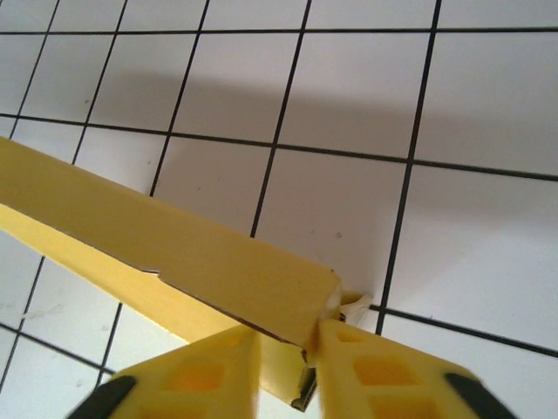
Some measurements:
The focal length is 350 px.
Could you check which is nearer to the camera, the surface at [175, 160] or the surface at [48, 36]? surface at [175, 160]
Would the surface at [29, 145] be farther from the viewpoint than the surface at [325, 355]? yes
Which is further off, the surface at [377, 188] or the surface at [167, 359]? surface at [377, 188]
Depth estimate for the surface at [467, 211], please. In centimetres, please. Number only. 21.6
